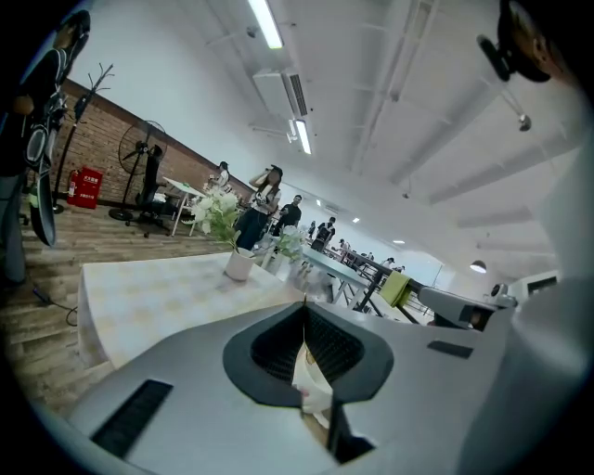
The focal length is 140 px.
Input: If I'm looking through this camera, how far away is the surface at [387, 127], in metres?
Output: About 2.032m.
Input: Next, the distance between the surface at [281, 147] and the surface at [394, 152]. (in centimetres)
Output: They're about 358.2cm apart.
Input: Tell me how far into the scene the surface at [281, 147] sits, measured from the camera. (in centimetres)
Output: I'd estimate 441.2cm.
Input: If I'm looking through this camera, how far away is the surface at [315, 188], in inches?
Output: Close to 180.1in.
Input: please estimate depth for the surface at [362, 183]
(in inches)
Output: Maybe 162.5in.
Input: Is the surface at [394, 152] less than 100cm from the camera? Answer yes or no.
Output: no
